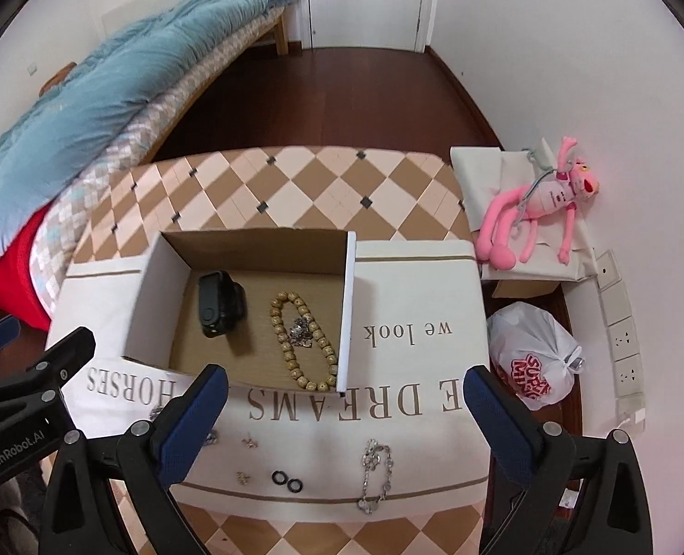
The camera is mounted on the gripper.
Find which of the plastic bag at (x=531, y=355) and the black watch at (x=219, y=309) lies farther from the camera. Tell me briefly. The plastic bag.
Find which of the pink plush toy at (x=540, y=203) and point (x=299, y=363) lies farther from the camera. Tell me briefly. The pink plush toy at (x=540, y=203).
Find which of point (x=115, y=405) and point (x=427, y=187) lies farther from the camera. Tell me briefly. Point (x=427, y=187).
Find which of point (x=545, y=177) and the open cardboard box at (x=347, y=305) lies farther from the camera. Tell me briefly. Point (x=545, y=177).
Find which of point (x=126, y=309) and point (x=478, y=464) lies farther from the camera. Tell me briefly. Point (x=126, y=309).
